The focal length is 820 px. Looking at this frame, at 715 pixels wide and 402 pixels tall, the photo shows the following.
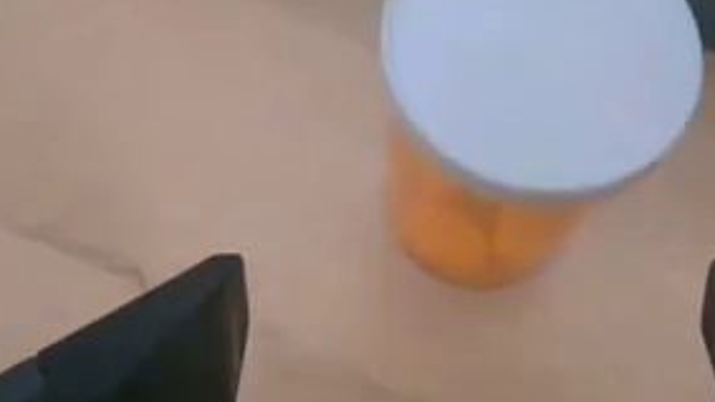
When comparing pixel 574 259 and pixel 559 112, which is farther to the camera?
pixel 574 259

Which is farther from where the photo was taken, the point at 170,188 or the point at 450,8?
the point at 170,188

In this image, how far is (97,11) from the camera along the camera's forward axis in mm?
203

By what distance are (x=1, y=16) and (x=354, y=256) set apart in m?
0.103

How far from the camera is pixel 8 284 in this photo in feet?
0.598

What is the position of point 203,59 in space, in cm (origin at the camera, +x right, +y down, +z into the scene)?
(-3.7, -3.4, 20.1)

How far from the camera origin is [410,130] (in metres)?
0.110

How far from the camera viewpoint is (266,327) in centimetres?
18.1

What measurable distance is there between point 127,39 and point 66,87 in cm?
1.8

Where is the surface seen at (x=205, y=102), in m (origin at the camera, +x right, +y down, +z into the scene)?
(-0.036, -0.023, 0.198)

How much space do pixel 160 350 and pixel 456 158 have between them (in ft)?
0.150

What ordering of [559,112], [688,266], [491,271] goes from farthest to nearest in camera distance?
[688,266] → [491,271] → [559,112]

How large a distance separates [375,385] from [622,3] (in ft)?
0.324

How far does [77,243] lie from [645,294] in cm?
12.8

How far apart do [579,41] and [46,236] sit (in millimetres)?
128

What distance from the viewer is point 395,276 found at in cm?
18.5

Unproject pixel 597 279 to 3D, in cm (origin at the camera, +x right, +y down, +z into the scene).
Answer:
(5.5, 1.8, 18.6)

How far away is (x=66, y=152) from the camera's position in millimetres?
193

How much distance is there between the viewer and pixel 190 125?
0.196 metres

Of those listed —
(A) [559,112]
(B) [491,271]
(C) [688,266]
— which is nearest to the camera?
(A) [559,112]

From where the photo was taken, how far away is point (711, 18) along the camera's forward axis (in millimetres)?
189

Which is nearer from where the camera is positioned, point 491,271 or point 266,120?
point 491,271

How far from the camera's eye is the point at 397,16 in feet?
0.371
